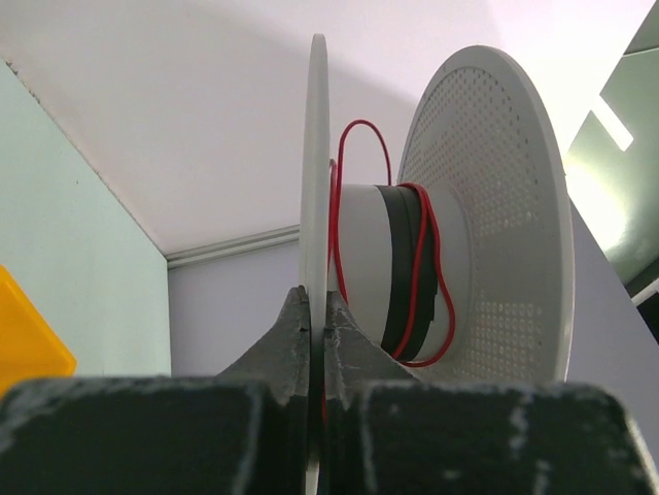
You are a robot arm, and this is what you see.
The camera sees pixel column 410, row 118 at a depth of 80.3 centimeters.
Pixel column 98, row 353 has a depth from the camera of 59.0 centimeters.
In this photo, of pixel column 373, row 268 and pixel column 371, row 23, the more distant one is pixel column 371, row 23.
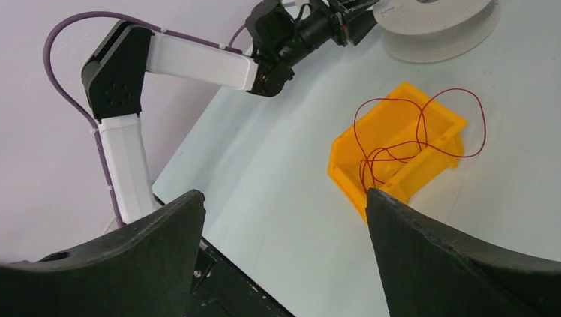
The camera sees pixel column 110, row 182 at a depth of 49.5 centimeters.
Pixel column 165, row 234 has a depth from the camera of 9.9 centimeters.
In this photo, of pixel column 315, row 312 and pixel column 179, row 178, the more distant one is pixel column 179, row 178.
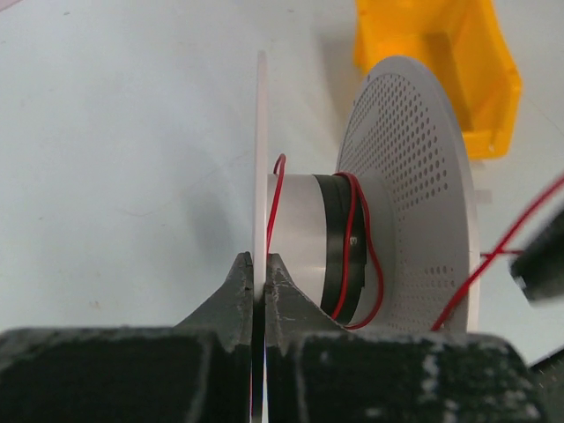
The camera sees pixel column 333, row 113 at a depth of 42.1 centimeters.
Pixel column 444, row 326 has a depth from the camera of 12.3 centimeters.
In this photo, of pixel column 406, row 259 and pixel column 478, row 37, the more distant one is pixel column 478, row 37.
